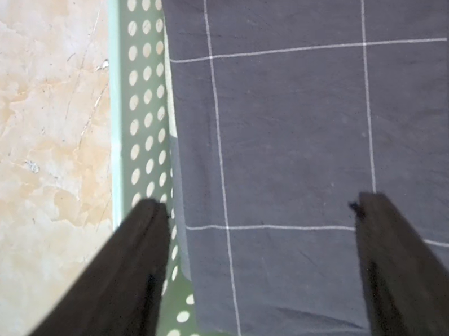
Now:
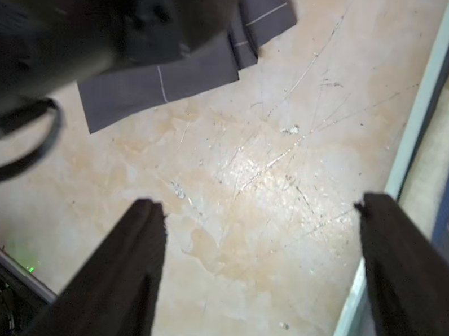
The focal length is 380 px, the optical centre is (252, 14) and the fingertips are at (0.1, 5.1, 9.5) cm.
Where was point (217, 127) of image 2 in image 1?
[46, 93]
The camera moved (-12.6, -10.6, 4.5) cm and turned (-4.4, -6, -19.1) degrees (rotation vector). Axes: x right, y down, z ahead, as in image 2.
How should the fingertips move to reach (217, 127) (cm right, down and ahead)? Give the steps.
Same point in image 1: (46, 93)
Lens distortion: small
Corrected for the turn = (46, 93) rotated by (4.4, 6, 19.1) degrees = (87, -1)
Shift in x = 87 - 217 = -130 px
Pixels from centre = 87 - 252 = -165 px
Depth = (focal length × move right - pixels from centre × move ahead) / shift = (380 × (-12.6) - (-165) × 4.5) / (-130) = (-4788 - (-742.5)) / (-130) = -4045.5 / (-130) = 31.1 cm
Right of the camera ≈ -2.9 cm
Down from the camera ≈ 8.7 cm
Offset = (right, down, depth) - fingertips = (-2.9, 8.7, 31.1) - (0.1, 5.1, 9.5) = (-3.0, 3.6, 21.6) cm
Between the fingers? no
